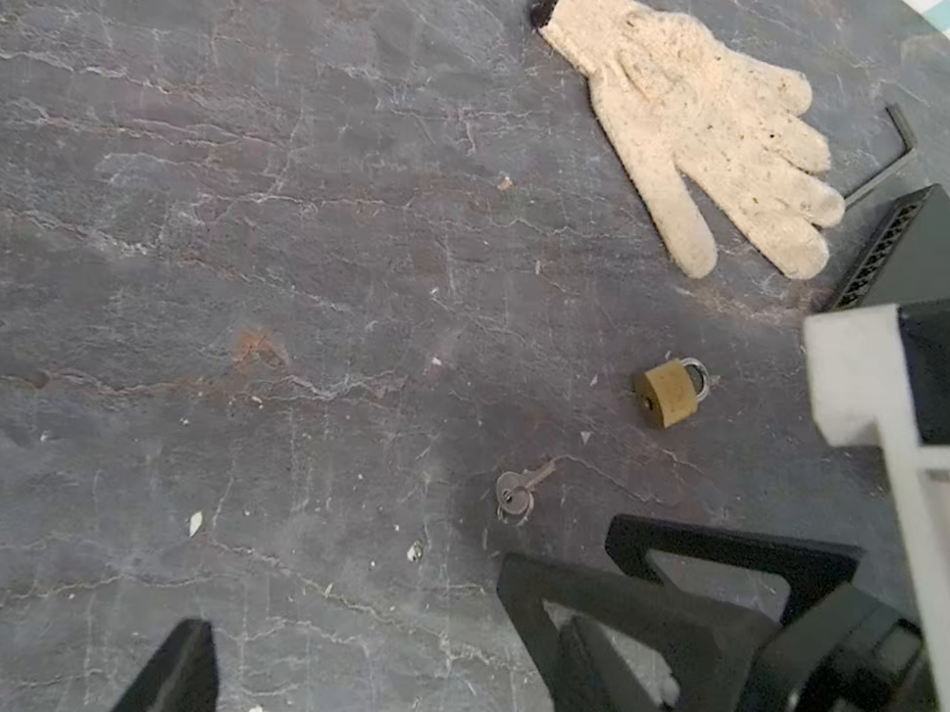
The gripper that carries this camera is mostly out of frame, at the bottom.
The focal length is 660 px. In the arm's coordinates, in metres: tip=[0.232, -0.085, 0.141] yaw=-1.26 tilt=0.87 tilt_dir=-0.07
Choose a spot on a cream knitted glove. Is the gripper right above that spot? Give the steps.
Cream knitted glove: at (689, 124)
Spot straight below the gripper: (201, 586)
Gap right in the image: about 0.247 m
Gap up in the image: about 0.214 m
Image right, in the arm's axes = (cos(yaw), sin(yaw)) = (cos(-1.26), sin(-1.26)) = (0.306, -0.952)
Image up, in the arm's axes = (-sin(yaw), cos(yaw)) = (0.952, 0.306)
Move = gap right * image right + gap up * image up = 0.247 * (0.306, -0.952) + 0.214 * (0.952, 0.306) = (0.279, -0.170) m
Goal = tip + move = (0.232, -0.085) + (0.279, -0.170) = (0.511, -0.255) m
Distance to move = sqrt(0.279^2 + (-0.170)^2) = 0.327 m
Lined up (within 0.02 m)? 0.327 >= 0.02, so no
